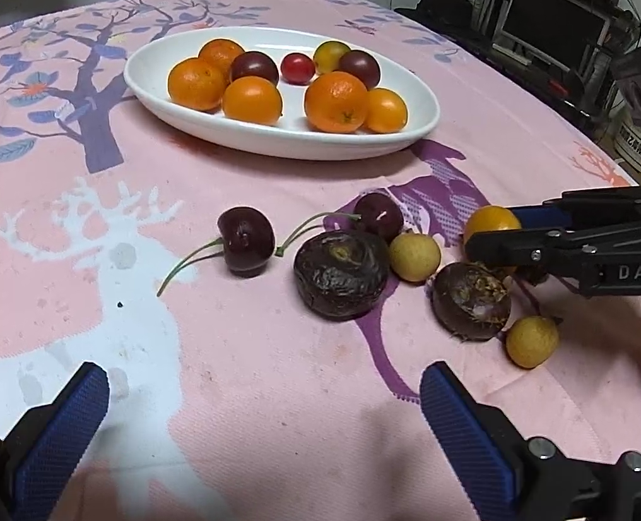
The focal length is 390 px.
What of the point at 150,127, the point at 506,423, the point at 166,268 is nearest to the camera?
the point at 506,423

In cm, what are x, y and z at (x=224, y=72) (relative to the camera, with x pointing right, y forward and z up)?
(-7.3, 27.7, 15.1)

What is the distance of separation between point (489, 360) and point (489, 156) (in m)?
0.208

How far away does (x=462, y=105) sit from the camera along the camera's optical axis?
37.6cm

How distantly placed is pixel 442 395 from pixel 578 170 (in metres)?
0.371

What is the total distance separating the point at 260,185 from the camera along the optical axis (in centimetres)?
21.8

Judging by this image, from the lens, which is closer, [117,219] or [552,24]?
[117,219]

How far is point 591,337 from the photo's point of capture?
0.632 feet

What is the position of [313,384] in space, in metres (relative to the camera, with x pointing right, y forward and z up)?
(-0.002, 0.147, -0.048)

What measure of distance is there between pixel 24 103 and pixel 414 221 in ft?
1.084

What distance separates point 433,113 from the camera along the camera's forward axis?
0.908 feet

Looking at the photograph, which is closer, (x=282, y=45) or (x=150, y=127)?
(x=150, y=127)

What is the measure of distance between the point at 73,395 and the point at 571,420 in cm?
20.7

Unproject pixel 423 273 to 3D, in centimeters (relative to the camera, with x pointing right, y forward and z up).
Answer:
(5.1, 18.7, -0.6)

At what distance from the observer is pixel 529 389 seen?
0.528 ft

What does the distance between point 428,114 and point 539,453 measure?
10.61 inches

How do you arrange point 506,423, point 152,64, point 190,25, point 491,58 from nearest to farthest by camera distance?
point 506,423, point 152,64, point 190,25, point 491,58

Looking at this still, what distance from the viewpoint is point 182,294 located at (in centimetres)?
16.2

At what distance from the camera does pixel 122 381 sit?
5.06 inches

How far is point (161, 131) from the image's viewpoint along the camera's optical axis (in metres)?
0.235

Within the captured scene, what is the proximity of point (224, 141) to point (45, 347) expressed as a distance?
0.146 m

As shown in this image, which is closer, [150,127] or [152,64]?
[150,127]

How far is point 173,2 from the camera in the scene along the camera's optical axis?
46.6 cm
